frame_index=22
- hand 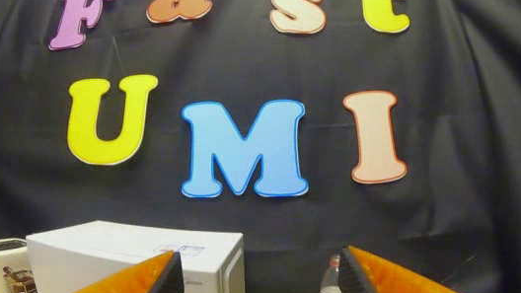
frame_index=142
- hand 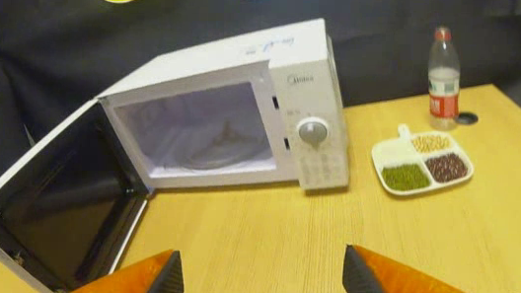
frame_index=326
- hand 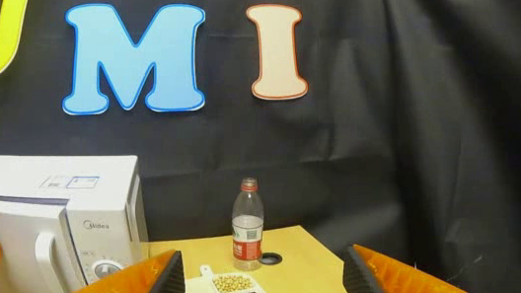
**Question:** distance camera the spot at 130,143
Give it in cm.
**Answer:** 70.1 centimetres

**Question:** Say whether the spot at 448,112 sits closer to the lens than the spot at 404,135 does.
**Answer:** Yes

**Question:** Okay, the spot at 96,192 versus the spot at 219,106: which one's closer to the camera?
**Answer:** The spot at 96,192

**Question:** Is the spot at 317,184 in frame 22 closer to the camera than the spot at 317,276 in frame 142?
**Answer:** No

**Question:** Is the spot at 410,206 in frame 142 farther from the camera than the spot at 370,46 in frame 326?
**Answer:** No

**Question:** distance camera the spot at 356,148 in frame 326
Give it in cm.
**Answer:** 86.3 centimetres

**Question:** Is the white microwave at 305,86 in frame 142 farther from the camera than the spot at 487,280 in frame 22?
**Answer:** No

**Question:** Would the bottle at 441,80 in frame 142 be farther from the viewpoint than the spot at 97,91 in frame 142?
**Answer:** No

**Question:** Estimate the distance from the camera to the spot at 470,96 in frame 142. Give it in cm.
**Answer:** 65.3 centimetres

